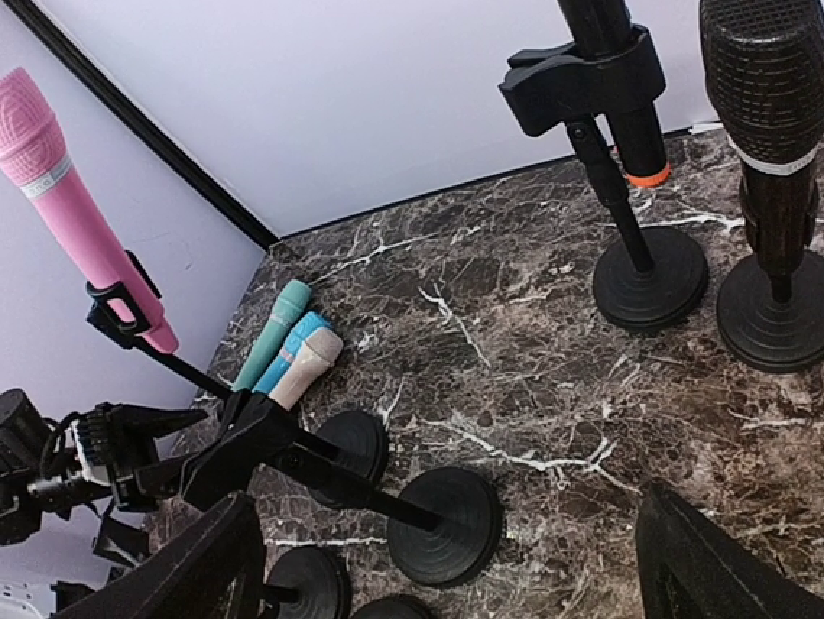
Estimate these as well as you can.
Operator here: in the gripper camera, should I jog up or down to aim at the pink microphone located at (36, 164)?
Go up.
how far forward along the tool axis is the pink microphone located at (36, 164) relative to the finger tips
14.8 cm from the fingertips.
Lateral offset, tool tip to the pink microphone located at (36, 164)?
Probably 23.1 cm left.
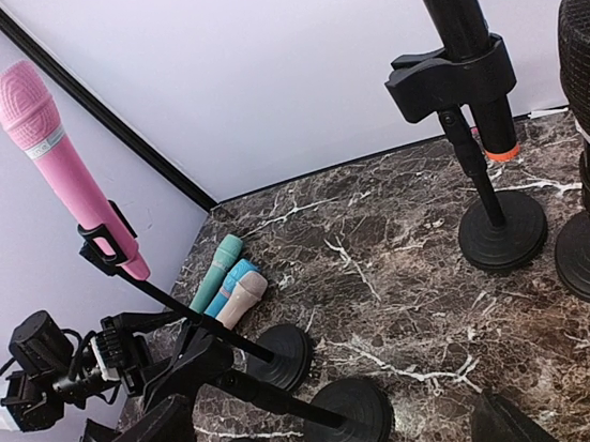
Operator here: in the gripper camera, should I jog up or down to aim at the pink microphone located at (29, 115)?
Go up.
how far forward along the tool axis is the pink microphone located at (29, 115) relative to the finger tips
14.5 cm from the fingertips.
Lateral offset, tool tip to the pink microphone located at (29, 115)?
Probably 21.7 cm left.
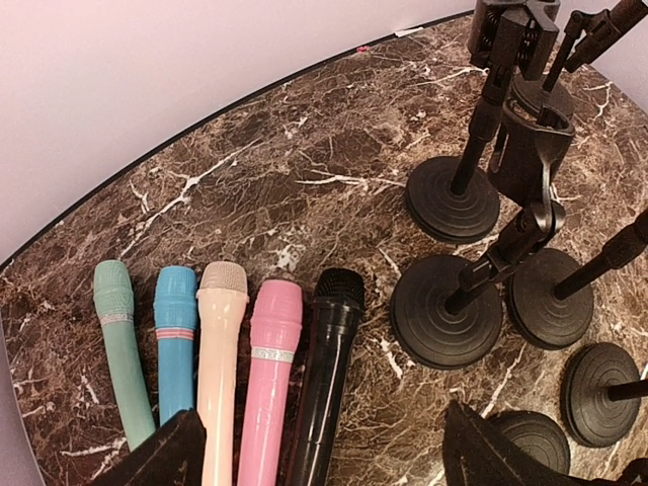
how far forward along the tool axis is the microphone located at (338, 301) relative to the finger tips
17.6 cm from the fingertips.
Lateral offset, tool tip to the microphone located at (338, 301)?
Probably 1.5 cm right.
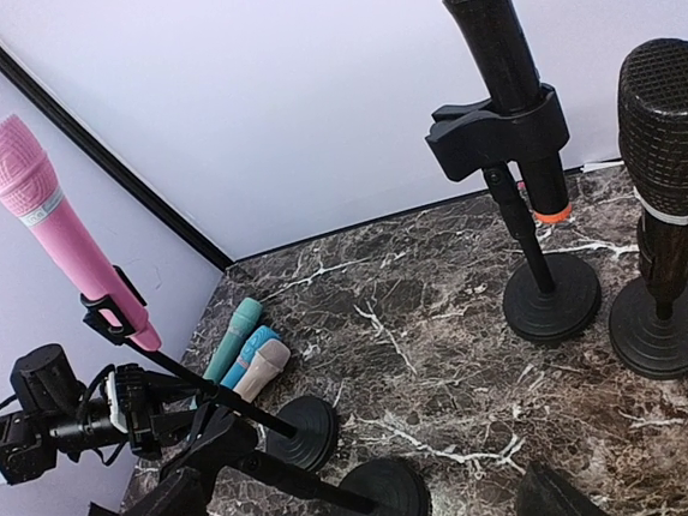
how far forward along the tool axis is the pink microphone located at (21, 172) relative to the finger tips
13.9 cm from the fingertips.
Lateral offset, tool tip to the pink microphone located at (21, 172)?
Probably 21.5 cm left.
